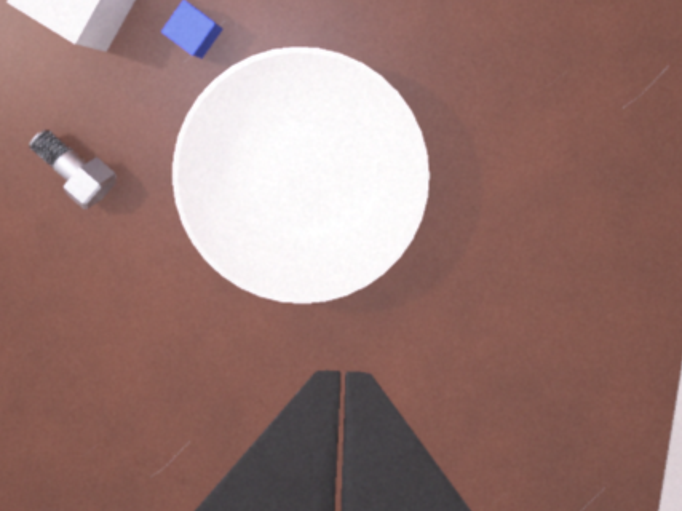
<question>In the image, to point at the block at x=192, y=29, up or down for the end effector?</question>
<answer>up</answer>
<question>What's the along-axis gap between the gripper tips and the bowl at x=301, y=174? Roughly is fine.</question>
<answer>13 in</answer>
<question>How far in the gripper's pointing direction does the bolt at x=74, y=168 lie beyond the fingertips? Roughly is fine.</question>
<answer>12 in</answer>
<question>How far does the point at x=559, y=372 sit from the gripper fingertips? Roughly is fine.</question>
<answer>15 in</answer>
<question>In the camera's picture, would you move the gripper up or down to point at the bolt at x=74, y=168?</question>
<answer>up</answer>
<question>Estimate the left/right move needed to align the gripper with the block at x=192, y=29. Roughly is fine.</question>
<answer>left: 4 in</answer>
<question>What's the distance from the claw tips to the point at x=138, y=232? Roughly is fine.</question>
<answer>15 in</answer>
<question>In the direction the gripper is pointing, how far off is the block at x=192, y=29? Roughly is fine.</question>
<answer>12 in</answer>
